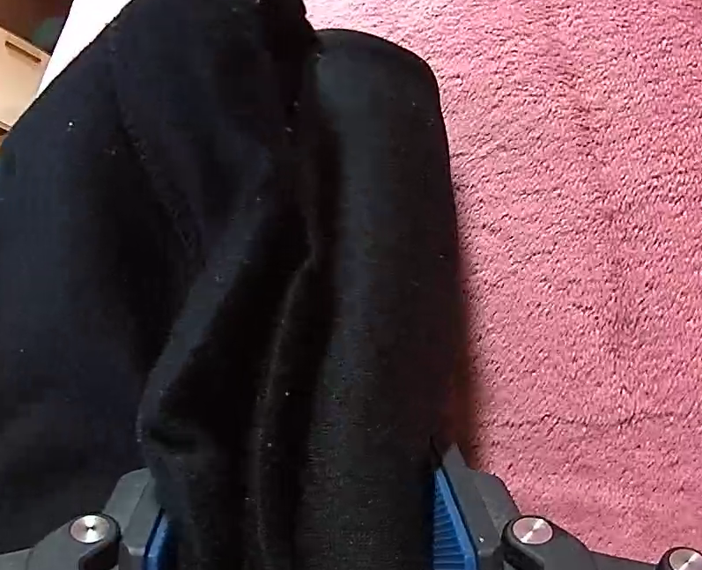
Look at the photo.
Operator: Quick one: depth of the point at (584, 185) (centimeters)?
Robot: 11.7 cm, roughly.
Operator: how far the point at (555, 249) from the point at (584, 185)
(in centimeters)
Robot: They're about 1.7 cm apart.
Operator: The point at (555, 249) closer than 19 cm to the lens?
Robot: yes
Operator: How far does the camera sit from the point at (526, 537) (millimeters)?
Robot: I'd estimate 75 mm.
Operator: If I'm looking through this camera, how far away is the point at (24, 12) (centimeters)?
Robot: The point at (24, 12) sits about 153.6 cm away.
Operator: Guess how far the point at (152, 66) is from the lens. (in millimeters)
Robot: About 86 mm from the camera.
